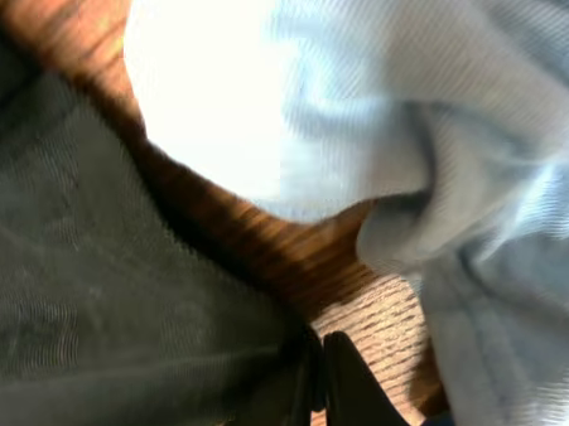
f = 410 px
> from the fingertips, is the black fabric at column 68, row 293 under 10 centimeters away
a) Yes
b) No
a)
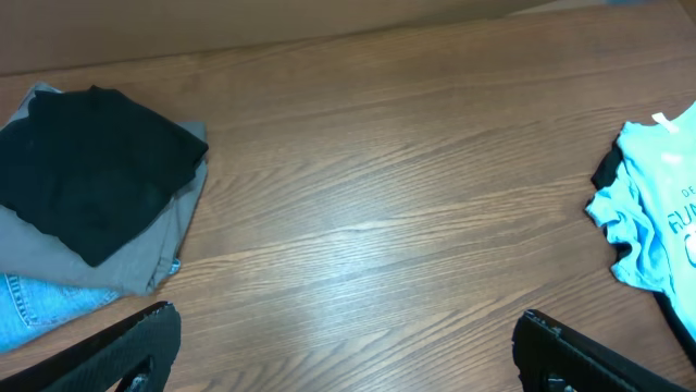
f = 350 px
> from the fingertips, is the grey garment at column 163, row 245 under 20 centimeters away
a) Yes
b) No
b)
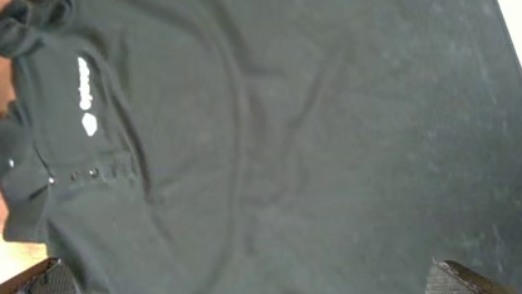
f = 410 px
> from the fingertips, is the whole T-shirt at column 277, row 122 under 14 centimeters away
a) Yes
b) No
b)
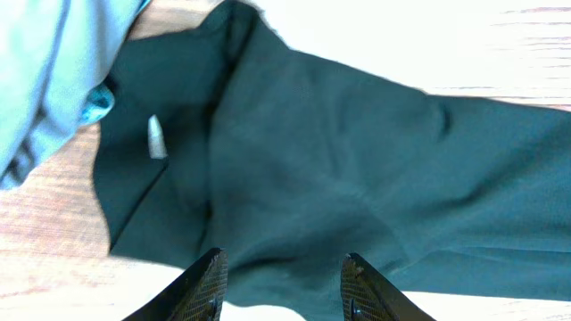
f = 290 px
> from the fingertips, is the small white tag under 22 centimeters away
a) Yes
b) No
a)
